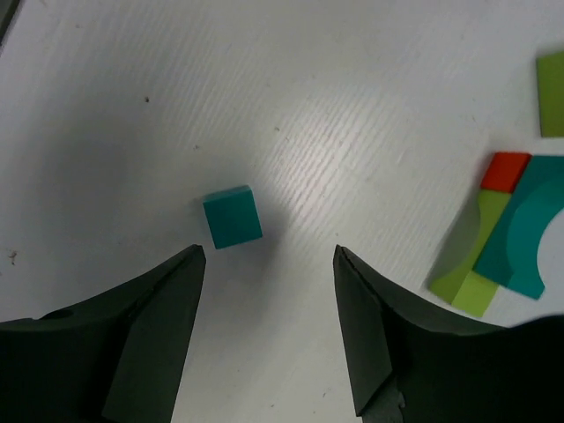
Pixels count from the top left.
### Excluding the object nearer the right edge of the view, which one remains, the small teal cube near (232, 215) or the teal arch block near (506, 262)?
The small teal cube.

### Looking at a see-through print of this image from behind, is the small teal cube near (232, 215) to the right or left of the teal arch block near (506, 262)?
Right.

